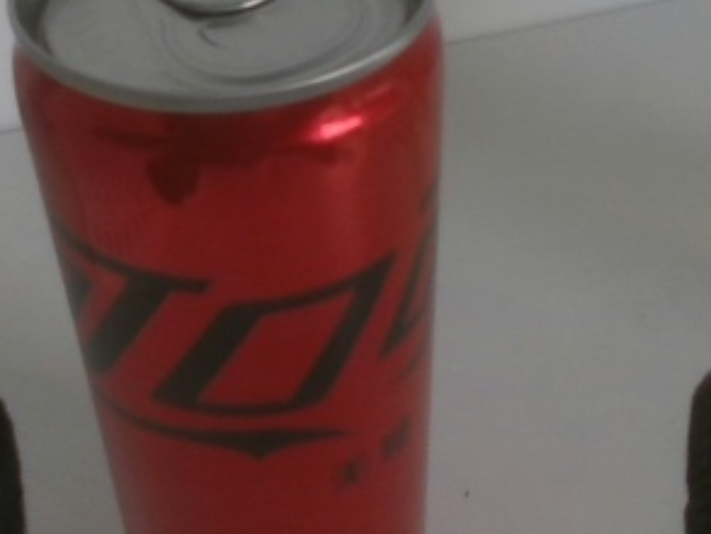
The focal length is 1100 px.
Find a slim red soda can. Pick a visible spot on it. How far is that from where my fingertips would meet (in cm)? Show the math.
Where the fingertips would meet: pixel (361, 472), depth: about 11.9 cm
Slim red soda can: pixel (231, 59), depth: about 17.4 cm
Forward = object depth - fingertip depth = 17.4 - 11.9 = 5.5 cm
Right of the fingertips: about -1.9 cm
Down from the fingertips: about -5.1 cm
Distance = sqrt(forward^2 + right^2 + down^2) = sqrt(5.5^2 + (-1.9)^2 + (-5.1)^2) = 7.7 cm
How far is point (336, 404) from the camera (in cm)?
19.0
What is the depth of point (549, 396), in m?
0.271
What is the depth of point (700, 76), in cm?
38.9
